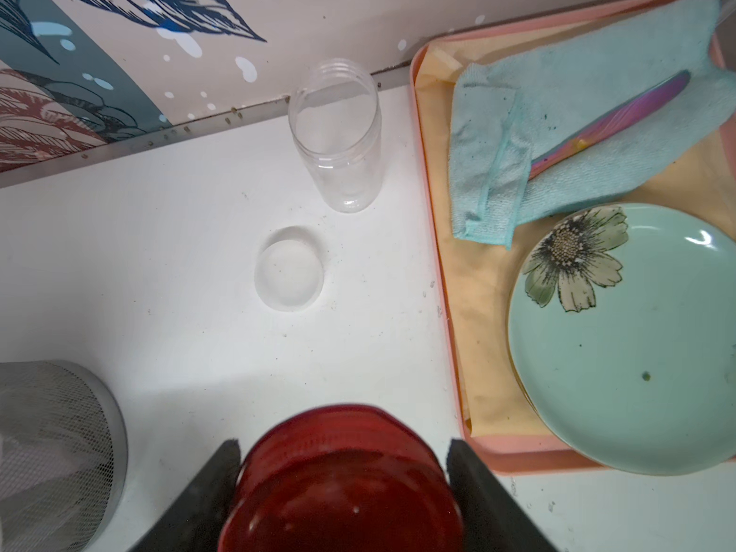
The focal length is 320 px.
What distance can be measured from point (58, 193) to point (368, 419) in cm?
45.8

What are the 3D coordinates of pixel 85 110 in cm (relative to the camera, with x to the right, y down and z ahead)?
(-31.0, -16.9, 32.2)

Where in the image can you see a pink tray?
[436,269]

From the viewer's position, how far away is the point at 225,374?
30.8 centimetres

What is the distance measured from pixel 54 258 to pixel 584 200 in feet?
1.780

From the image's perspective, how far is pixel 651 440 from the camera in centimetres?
27.2

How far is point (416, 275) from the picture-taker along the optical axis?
312 mm

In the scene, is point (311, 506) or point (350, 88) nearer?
point (311, 506)

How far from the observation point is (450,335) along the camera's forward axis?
29.2 centimetres

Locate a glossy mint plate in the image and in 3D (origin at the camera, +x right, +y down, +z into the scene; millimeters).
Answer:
(648, 337), at (230, 48, 284)

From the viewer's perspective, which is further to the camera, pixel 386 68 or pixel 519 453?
pixel 386 68

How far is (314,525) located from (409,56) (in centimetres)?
39.8

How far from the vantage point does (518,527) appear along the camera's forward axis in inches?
2.60

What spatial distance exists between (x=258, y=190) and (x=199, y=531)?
307 millimetres

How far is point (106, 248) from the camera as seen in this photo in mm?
328

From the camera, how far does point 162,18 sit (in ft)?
0.853

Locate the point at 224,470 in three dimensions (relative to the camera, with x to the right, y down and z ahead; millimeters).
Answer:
(-38, 47, 80)

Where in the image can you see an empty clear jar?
(334, 136)

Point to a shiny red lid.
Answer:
(342, 510)

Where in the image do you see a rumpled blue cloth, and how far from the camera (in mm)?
[573, 122], 310 mm

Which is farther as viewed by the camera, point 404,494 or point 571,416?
point 571,416

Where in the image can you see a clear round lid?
(289, 267)

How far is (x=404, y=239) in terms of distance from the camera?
0.317 metres
